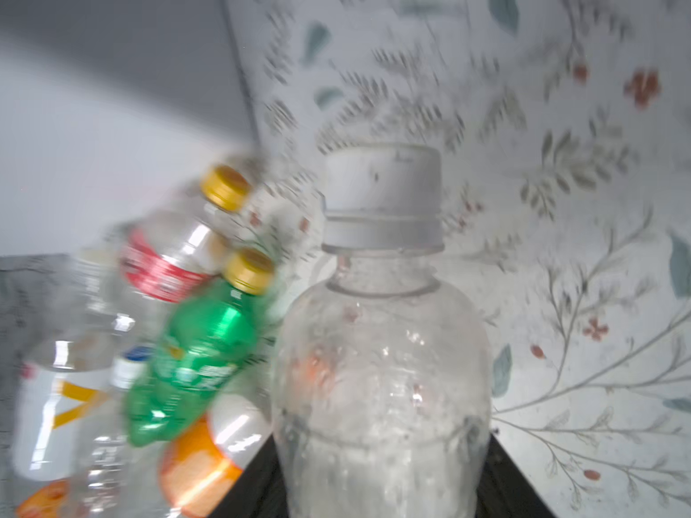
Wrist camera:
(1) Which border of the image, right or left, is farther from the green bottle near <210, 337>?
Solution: Right
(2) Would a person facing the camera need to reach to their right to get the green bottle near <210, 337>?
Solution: Yes
